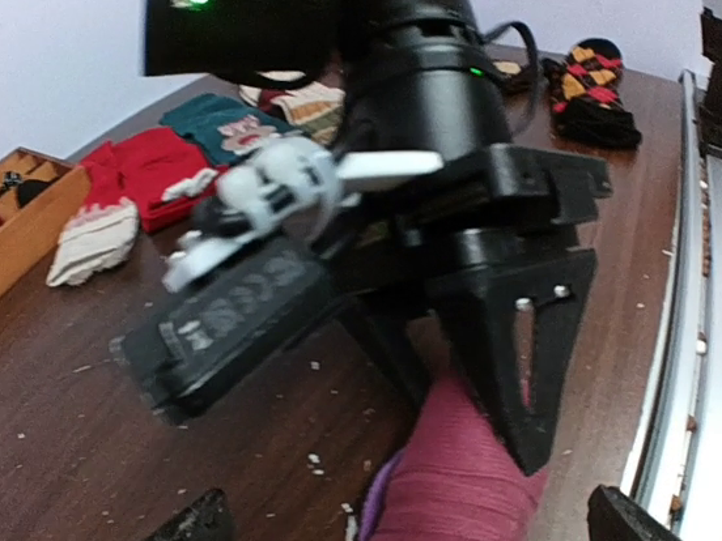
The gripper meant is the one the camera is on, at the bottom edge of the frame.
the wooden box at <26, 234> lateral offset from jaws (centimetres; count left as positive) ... +34
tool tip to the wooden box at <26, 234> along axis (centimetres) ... 21
